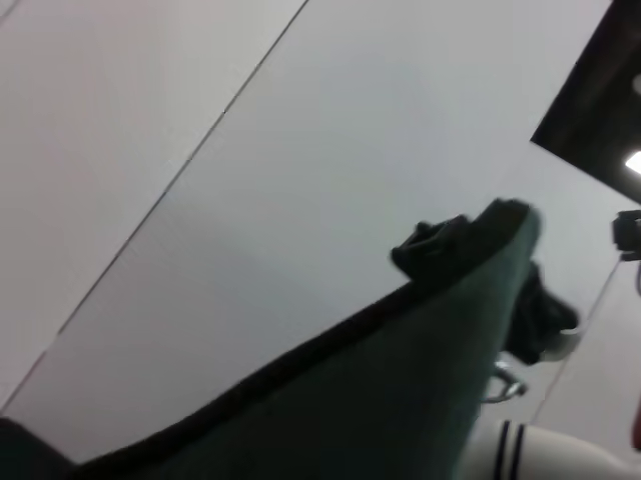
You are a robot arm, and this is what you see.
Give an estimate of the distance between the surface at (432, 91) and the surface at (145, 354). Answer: The distance is about 52.7 centimeters.
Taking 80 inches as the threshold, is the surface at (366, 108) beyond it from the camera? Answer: No.
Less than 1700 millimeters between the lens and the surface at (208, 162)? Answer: Yes.
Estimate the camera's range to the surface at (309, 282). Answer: It's 80.4 centimeters away.
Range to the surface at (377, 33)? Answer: Approximately 86.8 centimeters.
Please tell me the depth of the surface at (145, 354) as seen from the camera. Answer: 75.8 centimeters.
